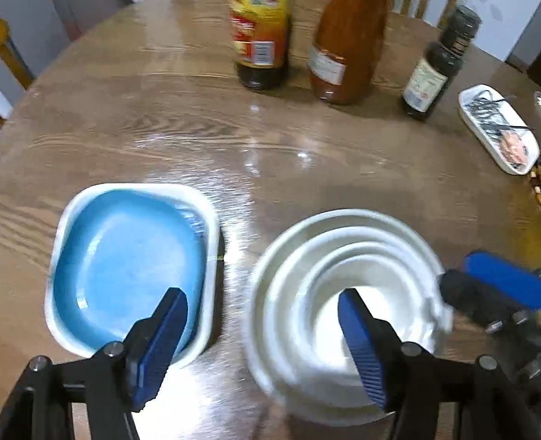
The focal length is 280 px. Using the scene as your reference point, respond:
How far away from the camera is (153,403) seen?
17.5 cm

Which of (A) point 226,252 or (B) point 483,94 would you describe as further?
(B) point 483,94

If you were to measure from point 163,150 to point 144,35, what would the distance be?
26.0 centimetres

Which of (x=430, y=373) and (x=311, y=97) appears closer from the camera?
(x=430, y=373)

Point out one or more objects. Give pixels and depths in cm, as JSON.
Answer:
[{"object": "white rectangular dish", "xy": [210, 215], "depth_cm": 20.7}, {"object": "blue plate", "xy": [128, 265], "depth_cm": 20.3}, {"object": "round wooden table", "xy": [183, 137], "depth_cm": 26.8}]

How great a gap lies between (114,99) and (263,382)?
34.3 centimetres

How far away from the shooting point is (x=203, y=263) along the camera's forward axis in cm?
18.9

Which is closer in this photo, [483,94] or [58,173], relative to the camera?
[58,173]

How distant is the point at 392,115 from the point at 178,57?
287 millimetres

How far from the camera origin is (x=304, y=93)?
29.8 cm

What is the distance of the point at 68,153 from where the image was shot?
0.847ft

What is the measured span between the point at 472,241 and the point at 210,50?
398 millimetres

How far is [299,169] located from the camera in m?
0.259

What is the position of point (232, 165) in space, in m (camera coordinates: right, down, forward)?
(-0.036, -0.050, 0.257)

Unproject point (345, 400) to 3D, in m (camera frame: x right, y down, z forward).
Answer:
(0.046, 0.109, 0.141)

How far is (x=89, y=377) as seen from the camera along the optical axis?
2.24 inches

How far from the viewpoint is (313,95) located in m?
0.298

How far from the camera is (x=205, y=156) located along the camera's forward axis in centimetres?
26.0
